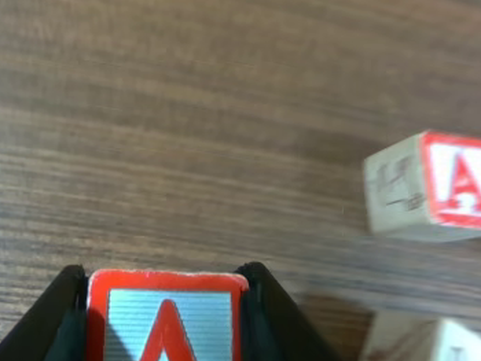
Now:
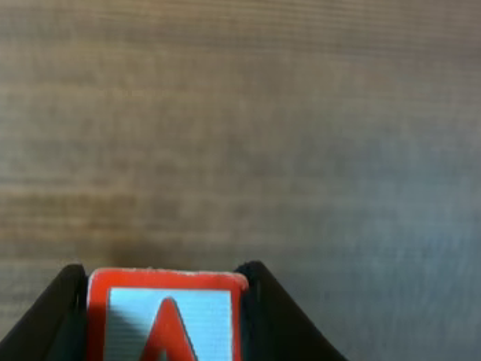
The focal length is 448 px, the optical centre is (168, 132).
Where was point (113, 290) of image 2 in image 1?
moved
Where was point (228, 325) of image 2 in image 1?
moved
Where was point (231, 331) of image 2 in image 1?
moved
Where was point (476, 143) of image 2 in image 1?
out of view
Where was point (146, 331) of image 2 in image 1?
moved
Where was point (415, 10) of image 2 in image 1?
out of view
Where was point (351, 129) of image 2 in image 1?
out of view
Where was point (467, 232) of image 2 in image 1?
out of view
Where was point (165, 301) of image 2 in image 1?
moved
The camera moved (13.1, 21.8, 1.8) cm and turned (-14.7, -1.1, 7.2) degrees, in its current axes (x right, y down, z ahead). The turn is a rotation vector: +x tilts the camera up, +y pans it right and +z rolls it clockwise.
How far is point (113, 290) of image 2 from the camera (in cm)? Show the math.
Match in image 1: it moved, so can't triangulate
Depth by eye: about 7.9 cm
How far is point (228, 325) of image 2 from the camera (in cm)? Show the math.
Match in image 1: it moved, so can't triangulate
Depth by eye: about 7.8 cm
